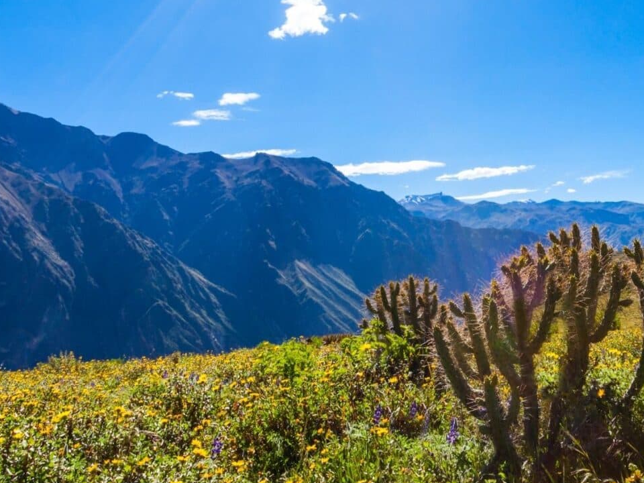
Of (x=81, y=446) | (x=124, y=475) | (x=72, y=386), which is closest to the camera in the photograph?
(x=124, y=475)

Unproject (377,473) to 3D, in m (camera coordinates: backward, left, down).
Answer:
(-5.61, -0.58, 2.30)

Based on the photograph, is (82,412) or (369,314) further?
(369,314)

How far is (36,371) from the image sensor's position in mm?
19109

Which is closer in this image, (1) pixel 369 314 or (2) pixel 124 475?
(2) pixel 124 475

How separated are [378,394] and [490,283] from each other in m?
2.46

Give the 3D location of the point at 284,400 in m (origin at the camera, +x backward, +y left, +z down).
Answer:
(-8.10, 0.44, 2.20)

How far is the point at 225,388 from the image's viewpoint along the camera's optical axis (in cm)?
934

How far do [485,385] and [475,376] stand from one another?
155cm

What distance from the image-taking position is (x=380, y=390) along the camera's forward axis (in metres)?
8.50

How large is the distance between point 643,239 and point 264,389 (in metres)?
7.68

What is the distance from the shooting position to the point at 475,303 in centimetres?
758

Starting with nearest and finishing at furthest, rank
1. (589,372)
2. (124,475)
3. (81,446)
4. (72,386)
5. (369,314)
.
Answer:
(124,475), (81,446), (589,372), (72,386), (369,314)

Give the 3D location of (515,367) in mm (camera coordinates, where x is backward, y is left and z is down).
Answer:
(-6436, -2319, 1514)

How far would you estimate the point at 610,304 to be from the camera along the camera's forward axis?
6.86m

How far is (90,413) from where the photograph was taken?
7.67 m

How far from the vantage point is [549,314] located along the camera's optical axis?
20.9ft

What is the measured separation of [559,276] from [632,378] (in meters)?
2.05

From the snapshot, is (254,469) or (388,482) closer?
(388,482)

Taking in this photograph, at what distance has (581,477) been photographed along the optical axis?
5.51 m

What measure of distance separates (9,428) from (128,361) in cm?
1437

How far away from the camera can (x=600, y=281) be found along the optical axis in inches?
275

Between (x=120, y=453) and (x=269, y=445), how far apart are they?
5.64 feet
